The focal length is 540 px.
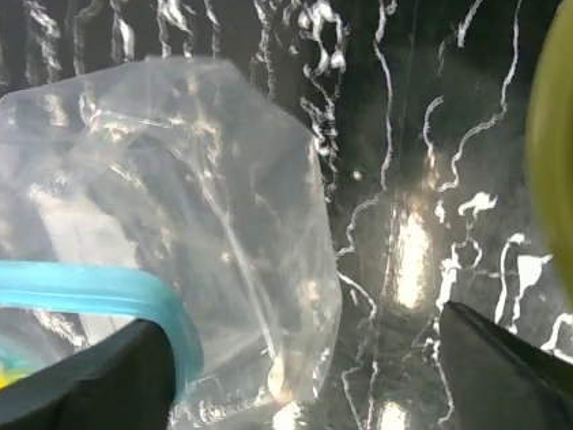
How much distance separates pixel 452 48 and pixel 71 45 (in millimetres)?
341

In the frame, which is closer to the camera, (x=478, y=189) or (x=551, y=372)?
(x=551, y=372)

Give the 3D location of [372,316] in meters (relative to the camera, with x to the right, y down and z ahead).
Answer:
(0.061, 0.073, 0.376)

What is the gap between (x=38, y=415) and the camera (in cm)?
7.4

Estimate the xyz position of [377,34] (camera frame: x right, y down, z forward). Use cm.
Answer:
(5.4, -10.7, 31.9)

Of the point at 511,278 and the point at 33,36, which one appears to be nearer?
the point at 511,278

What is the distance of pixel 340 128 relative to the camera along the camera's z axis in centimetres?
35.0

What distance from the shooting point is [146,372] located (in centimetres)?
11.5

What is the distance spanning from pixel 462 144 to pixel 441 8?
0.08 meters

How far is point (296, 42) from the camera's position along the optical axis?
13.90 inches

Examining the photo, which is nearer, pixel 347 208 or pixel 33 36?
pixel 347 208

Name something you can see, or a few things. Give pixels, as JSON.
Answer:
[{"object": "bag", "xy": [177, 183]}]

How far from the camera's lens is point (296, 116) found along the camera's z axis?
36.8 centimetres

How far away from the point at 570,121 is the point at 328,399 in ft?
1.14

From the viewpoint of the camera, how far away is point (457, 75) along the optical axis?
0.979ft

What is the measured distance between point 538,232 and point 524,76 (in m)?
0.09

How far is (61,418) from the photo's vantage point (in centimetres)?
7.8

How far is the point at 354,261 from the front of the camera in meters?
0.37
